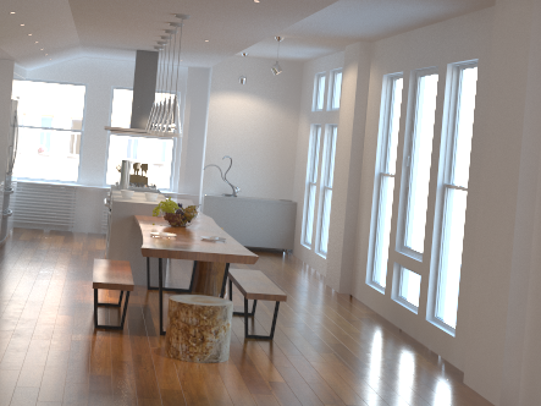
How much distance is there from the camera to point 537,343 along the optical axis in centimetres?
687

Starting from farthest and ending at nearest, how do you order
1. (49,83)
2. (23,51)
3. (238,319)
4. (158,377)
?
(49,83)
(23,51)
(238,319)
(158,377)

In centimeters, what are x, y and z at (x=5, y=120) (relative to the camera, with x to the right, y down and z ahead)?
(-319, -99, 1288)

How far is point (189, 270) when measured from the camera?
12473 millimetres

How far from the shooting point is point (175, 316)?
764cm

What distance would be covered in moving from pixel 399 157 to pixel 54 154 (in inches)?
274

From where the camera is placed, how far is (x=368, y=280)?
11156 mm

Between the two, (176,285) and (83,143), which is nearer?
(176,285)

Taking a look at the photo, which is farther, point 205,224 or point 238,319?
point 205,224

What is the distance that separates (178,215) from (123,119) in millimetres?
6205

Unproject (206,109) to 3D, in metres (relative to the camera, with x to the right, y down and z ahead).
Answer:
(-0.92, -1.35, 15.56)

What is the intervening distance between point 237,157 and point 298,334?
21.7ft

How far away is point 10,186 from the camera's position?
13.7m

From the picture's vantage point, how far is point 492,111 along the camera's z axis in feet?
24.7

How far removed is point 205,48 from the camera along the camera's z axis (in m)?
11.9

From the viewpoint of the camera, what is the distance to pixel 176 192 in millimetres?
15853

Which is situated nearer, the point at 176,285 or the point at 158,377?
the point at 158,377

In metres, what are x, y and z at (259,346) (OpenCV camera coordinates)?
(-0.09, 1.09, 8.38)

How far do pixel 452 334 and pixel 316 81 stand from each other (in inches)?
264

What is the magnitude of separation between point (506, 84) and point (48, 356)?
359 cm

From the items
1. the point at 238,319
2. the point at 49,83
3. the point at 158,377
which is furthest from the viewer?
the point at 49,83

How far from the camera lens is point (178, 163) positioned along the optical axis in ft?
51.9

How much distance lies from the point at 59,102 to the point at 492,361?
9.85 m
